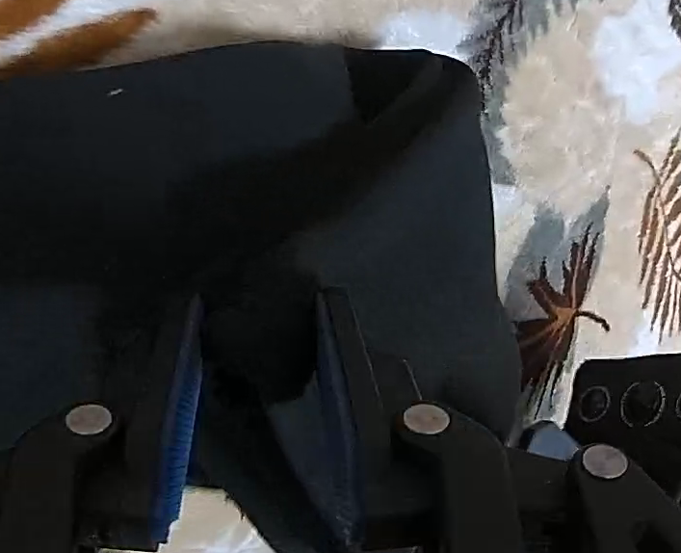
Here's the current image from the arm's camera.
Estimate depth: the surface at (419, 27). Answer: From where the picture was taken, the surface at (419, 27) is about 205 mm away.
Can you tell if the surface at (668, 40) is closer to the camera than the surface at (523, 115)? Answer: Nope.
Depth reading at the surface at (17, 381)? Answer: The distance between the lens and the surface at (17, 381) is 121 mm.
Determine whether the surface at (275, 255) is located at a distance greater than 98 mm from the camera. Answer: Yep.
